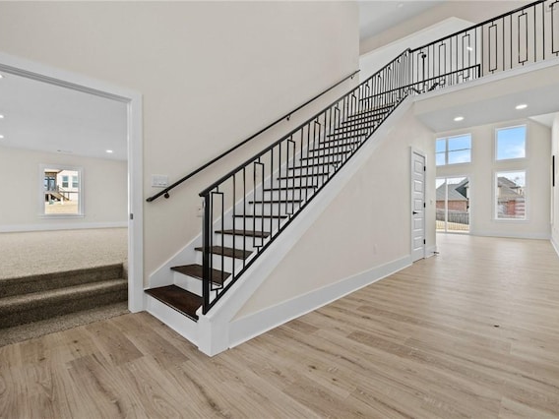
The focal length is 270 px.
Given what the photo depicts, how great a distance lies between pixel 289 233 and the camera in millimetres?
2570

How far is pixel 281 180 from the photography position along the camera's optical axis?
13.6 ft

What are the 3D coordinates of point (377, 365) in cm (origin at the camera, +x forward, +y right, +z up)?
(179, 66, -104)

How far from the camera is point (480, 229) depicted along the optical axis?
9.07 metres

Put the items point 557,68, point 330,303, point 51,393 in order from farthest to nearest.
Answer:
point 557,68
point 330,303
point 51,393

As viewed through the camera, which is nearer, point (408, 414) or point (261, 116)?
point (408, 414)

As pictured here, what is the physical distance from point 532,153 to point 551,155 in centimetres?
64

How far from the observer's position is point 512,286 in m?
3.37

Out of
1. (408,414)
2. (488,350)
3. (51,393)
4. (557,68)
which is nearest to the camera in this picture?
(408,414)

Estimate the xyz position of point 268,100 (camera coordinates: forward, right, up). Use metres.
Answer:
(4.03, -0.15, 1.59)

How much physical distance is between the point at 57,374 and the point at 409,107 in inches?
213

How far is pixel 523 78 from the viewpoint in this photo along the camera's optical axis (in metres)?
3.78

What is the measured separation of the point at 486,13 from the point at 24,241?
38.1 ft

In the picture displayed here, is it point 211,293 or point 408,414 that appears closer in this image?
point 408,414

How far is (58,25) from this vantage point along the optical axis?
2343 millimetres

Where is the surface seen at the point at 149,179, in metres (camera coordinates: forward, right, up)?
(2.84, -1.31, 0.30)

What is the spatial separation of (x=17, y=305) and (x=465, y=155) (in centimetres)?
1166

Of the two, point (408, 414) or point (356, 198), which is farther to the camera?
point (356, 198)

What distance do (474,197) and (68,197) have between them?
13.3 metres

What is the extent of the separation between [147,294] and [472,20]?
30.1ft

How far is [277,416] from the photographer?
1.40 metres

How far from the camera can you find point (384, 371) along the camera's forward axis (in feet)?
5.65

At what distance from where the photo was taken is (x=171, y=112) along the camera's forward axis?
9.88 ft
